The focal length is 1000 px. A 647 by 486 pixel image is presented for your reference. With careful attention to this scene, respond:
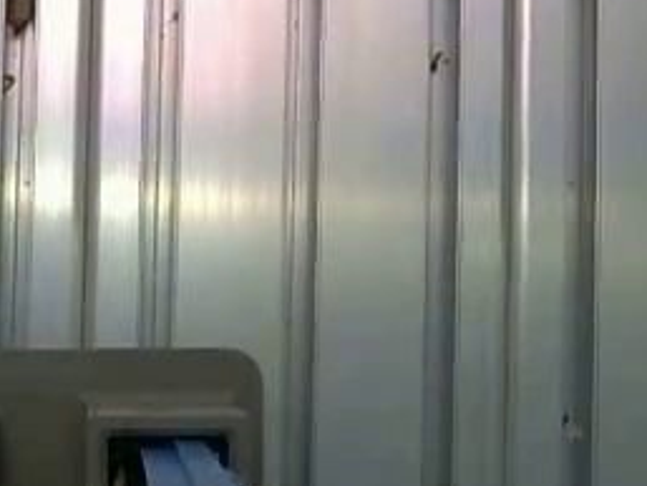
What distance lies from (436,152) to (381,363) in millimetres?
62

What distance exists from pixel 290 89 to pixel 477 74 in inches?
2.10

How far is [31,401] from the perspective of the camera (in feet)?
0.828

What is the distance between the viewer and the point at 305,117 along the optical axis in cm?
28.6

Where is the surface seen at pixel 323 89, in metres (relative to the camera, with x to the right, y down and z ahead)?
(-0.001, -0.043, 0.286)

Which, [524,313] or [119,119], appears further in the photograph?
[524,313]

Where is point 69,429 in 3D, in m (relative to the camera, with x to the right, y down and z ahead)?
(-0.066, 0.049, 0.253)

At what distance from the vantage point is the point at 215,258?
0.276 m

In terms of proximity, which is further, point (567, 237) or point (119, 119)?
point (567, 237)

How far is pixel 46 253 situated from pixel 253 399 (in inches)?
2.70

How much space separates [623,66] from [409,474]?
0.131m

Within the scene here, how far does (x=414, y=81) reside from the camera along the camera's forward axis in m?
0.293

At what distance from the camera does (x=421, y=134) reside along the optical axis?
0.958 feet

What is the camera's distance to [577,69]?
306mm

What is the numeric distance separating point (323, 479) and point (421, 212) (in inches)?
3.12

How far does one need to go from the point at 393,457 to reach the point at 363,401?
0.017m

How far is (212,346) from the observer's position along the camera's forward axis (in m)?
0.273

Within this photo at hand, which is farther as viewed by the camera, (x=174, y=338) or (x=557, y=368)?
(x=557, y=368)

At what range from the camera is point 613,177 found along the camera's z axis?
30.4 centimetres

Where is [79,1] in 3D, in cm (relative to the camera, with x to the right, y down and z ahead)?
(-6.8, -6.7, 27.4)

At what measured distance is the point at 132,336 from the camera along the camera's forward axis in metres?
0.268
